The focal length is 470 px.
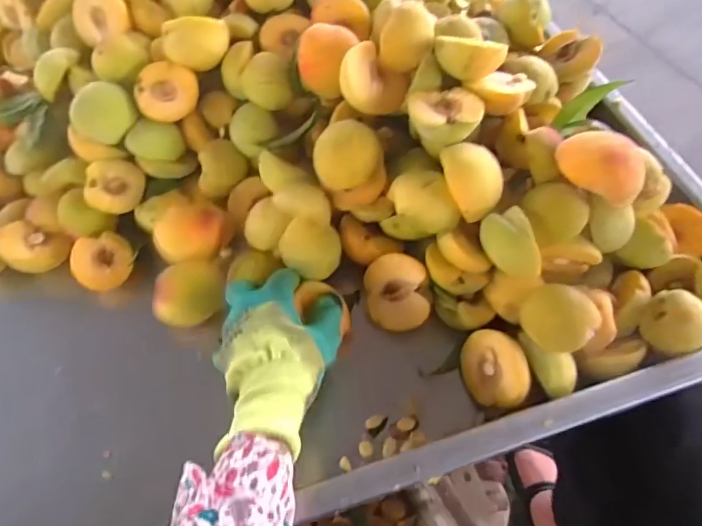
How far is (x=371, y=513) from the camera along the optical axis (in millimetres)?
691

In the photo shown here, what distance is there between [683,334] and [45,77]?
0.671 m

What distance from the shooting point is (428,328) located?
1.470 ft

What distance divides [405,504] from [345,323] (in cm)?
38.8

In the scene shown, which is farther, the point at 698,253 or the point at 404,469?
the point at 698,253

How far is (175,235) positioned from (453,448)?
0.311 metres

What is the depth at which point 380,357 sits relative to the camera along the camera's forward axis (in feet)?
1.498

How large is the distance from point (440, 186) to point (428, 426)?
0.212 metres

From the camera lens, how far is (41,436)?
0.575m

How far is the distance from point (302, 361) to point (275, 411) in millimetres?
41

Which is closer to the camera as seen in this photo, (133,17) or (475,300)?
(475,300)

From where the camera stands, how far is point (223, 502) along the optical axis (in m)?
0.291

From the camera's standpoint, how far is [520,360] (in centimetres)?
39.7

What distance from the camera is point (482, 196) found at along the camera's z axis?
0.395 metres

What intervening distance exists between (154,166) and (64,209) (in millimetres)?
104

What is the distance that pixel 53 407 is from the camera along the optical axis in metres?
0.577

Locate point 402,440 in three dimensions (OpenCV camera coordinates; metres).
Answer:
(0.043, 0.151, 0.415)

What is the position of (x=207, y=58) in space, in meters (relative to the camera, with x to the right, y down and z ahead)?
(-0.147, -0.209, 0.459)

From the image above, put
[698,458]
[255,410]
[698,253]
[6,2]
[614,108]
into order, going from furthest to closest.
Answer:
[6,2] > [614,108] > [698,253] > [698,458] > [255,410]

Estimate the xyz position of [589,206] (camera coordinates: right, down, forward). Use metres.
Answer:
(0.195, -0.047, 0.389)

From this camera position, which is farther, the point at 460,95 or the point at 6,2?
the point at 6,2

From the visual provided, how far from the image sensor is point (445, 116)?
0.386 meters

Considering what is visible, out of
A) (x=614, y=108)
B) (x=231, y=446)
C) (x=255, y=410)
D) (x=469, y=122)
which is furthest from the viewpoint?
(x=614, y=108)
